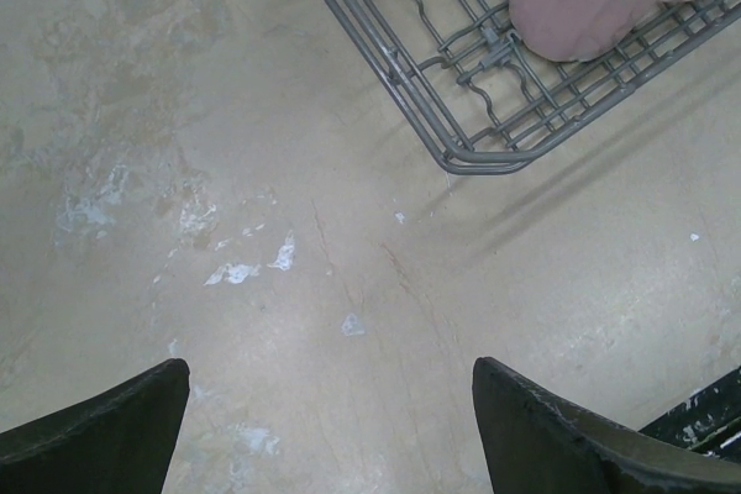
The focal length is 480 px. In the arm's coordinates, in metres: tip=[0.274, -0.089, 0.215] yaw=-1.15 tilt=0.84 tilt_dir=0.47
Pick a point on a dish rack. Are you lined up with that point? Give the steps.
Dish rack: at (488, 105)
Where the gripper would land if lowered straight down: (356, 323)
Offset right in the picture ≈ 0.091 m
Offset up in the picture ≈ 0.152 m
Picture right, in the arm's axes = (cos(yaw), sin(yaw)) = (cos(-1.15), sin(-1.15)) = (0.408, -0.913)
Picture up, in the arm's axes = (-sin(yaw), cos(yaw)) = (0.913, 0.408)
Move = offset right × picture right + offset up × picture up = 0.091 × (0.408, -0.913) + 0.152 × (0.913, 0.408) = (0.176, -0.021) m
New position = tip + move = (0.274, -0.089) + (0.176, -0.021) = (0.450, -0.110) m
Distance to move = √(0.176² + (-0.021)²) = 0.177 m
Lined up (within 0.02 m)? 0.177 ≥ 0.02, so no
